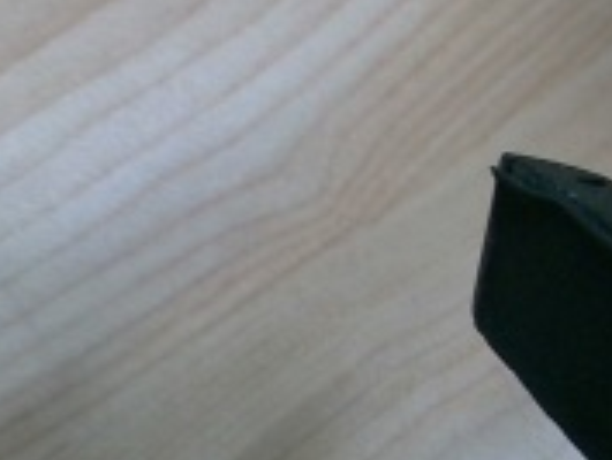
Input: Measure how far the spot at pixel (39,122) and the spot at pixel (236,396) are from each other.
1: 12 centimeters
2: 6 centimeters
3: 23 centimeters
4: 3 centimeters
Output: 2
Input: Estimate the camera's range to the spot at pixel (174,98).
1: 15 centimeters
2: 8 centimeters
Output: 1
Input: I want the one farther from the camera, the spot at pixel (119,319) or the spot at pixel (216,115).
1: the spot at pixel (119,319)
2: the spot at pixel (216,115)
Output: 2
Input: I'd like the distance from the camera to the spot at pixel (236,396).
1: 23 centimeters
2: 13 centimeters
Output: 2
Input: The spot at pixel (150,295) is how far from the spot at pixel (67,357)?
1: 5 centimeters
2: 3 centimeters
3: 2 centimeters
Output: 3
